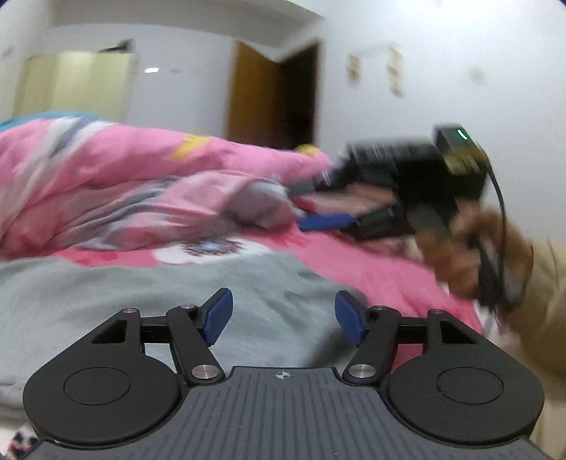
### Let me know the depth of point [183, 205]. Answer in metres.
0.539

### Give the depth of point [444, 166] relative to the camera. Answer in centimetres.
18.8

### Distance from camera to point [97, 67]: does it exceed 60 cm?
yes

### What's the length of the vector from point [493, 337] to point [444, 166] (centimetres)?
22.5

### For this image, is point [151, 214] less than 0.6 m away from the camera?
yes

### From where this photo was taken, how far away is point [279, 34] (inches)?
97.0

